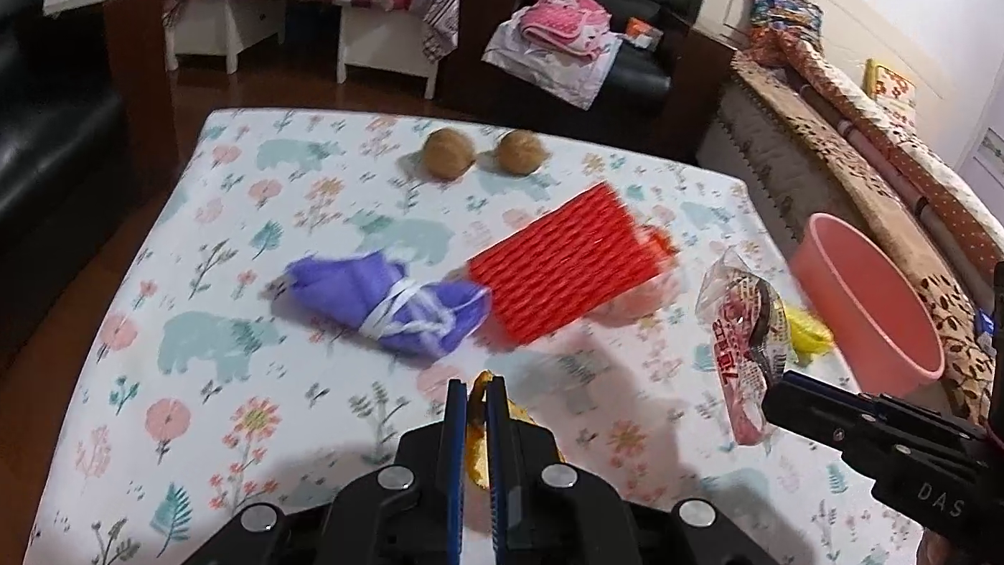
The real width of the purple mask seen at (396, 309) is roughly 4.0 centimeters.
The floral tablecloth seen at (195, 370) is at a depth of 17.5 centimeters.
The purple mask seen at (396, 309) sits 20.1 centimeters from the camera.
